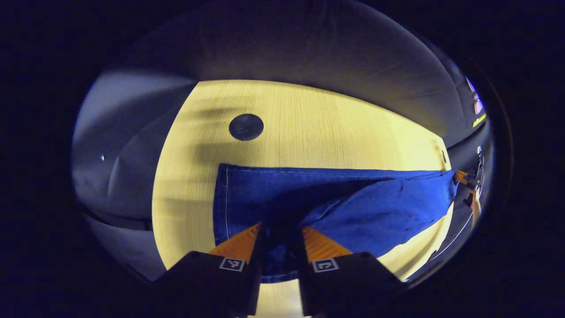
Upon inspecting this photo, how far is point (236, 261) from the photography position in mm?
58

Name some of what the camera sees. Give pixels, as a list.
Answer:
- shared jeans [309, 198]

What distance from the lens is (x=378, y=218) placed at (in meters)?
0.143

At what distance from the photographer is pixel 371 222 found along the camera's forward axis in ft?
0.468

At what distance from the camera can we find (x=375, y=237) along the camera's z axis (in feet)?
0.430

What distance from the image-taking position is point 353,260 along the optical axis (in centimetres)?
5.5

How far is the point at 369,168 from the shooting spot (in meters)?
0.176

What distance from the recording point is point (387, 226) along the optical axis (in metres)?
0.136

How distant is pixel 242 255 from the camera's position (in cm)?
6.6
